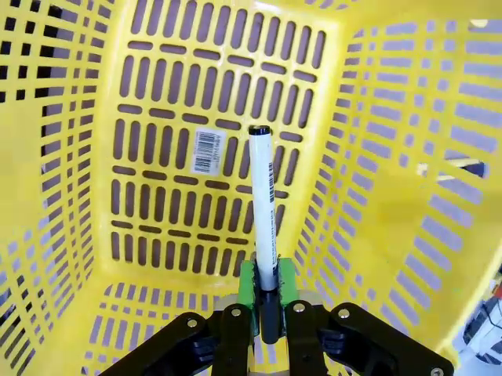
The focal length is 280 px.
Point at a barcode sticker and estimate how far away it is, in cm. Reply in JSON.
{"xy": [209, 150], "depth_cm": 23.4}
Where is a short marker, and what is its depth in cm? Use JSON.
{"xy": [263, 199], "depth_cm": 12.4}
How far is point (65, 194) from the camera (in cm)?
17.7
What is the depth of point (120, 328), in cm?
20.9
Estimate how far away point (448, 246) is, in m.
0.112
